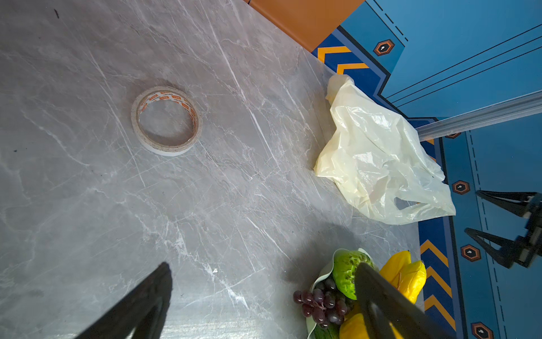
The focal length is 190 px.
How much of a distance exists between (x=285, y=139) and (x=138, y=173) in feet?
0.899

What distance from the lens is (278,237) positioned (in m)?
0.365

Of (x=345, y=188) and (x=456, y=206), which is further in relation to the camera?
(x=456, y=206)

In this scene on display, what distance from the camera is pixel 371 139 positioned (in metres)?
0.407

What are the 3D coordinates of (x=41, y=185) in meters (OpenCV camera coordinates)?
(-0.254, 0.020, 0.216)

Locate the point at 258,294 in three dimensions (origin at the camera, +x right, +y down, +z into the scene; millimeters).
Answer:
(-10, 206, 327)

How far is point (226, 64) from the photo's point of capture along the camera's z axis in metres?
0.369

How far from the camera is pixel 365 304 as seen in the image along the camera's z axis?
0.086 metres

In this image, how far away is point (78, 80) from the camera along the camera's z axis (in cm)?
24.8

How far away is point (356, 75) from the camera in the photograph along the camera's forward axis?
23.34 inches

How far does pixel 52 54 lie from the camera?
0.239 m

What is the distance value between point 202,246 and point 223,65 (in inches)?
12.02

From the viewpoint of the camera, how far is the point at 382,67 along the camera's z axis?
1.810 ft

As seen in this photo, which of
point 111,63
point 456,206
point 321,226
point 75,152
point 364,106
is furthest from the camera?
point 456,206

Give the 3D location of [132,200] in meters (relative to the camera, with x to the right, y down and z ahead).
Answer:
(-0.178, 0.043, 0.257)

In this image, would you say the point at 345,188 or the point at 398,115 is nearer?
the point at 398,115

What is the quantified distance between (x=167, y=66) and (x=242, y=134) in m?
0.160

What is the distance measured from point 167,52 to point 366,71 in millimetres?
543

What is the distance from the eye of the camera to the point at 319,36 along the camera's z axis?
0.497 metres

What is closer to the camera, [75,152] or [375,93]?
[75,152]

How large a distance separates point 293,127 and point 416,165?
0.969 feet

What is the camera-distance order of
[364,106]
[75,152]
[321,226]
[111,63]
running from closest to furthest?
1. [75,152]
2. [111,63]
3. [364,106]
4. [321,226]

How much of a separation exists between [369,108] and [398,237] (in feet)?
1.412
